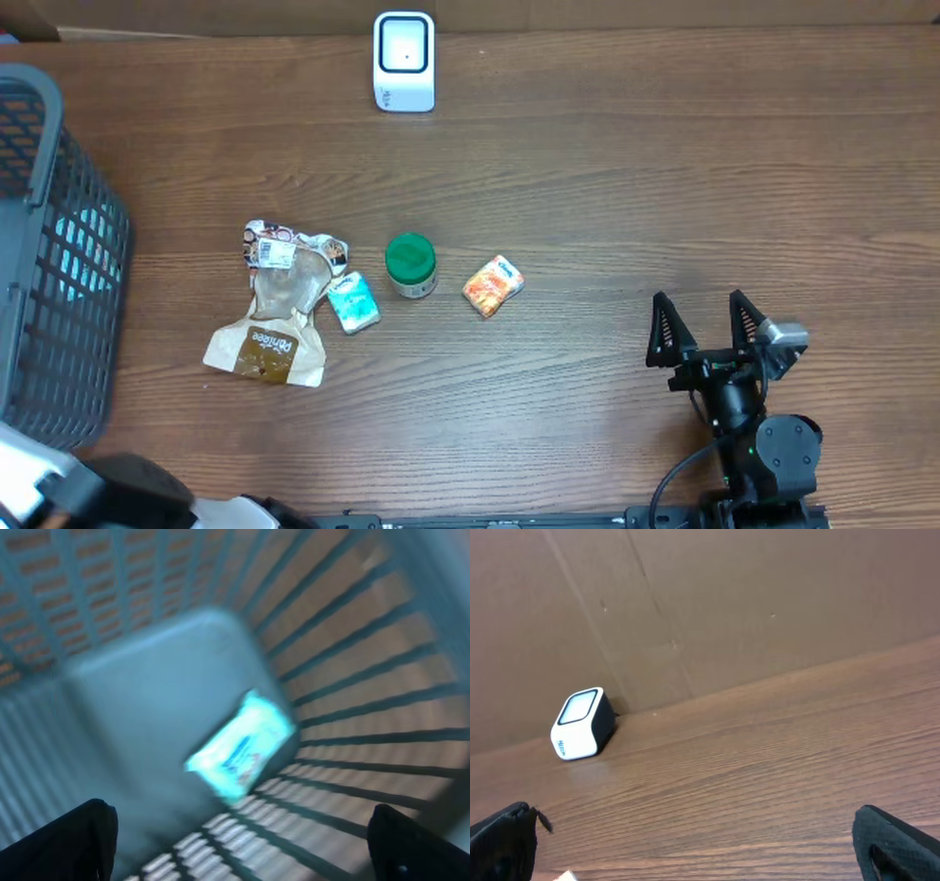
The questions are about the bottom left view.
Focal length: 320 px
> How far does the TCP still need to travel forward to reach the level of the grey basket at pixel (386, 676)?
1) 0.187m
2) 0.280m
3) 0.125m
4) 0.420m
1
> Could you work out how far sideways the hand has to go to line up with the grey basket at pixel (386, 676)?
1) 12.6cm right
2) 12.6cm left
1
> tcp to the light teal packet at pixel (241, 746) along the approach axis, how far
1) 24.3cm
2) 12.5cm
1
